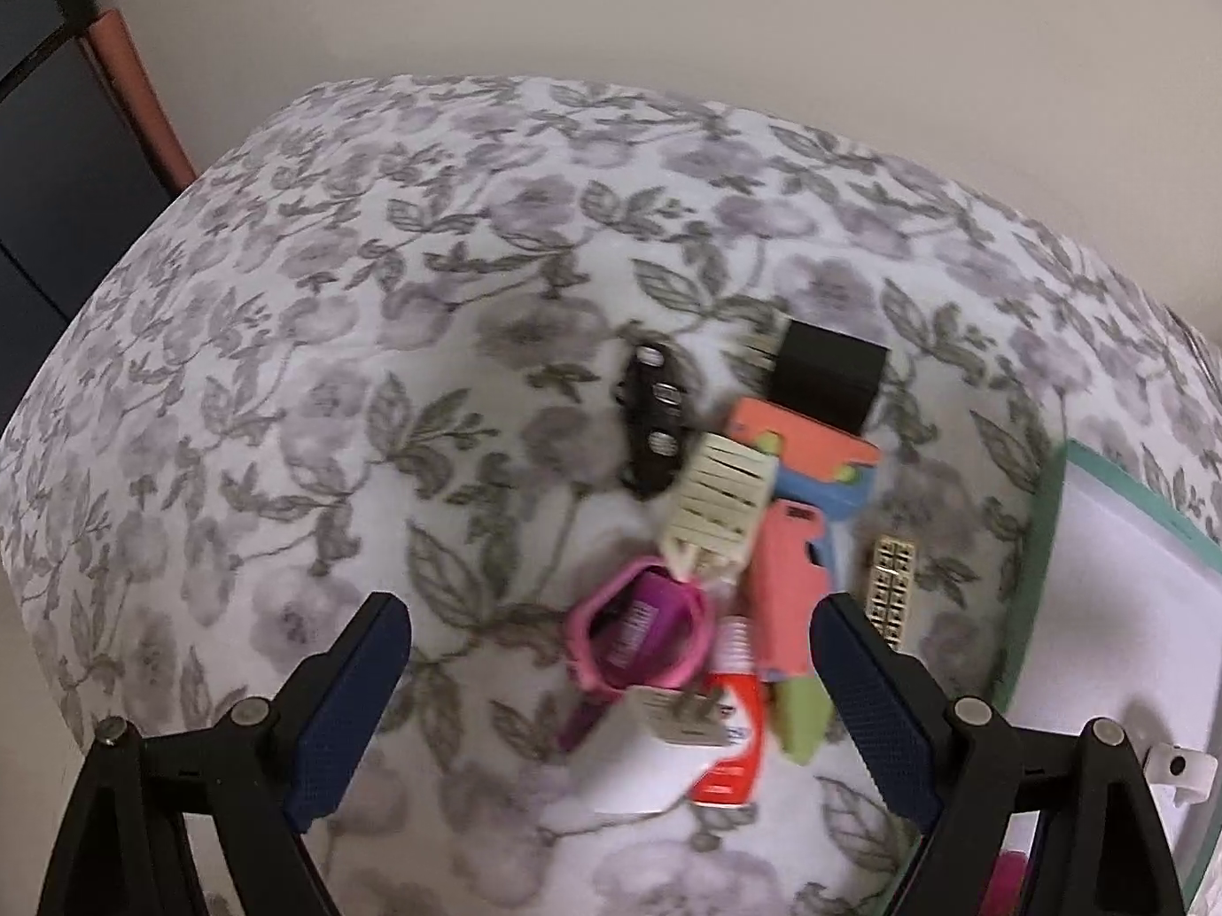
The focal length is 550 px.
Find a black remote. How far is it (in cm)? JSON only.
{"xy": [654, 418], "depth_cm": 22.7}
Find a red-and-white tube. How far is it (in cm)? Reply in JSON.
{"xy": [729, 719], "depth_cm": 18.0}
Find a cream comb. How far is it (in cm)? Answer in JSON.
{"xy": [720, 502], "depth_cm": 19.2}
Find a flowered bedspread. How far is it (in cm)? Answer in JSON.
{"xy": [273, 392], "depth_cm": 29.4}
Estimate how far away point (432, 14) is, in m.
0.448
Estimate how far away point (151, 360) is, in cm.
33.0
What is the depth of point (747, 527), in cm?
18.6
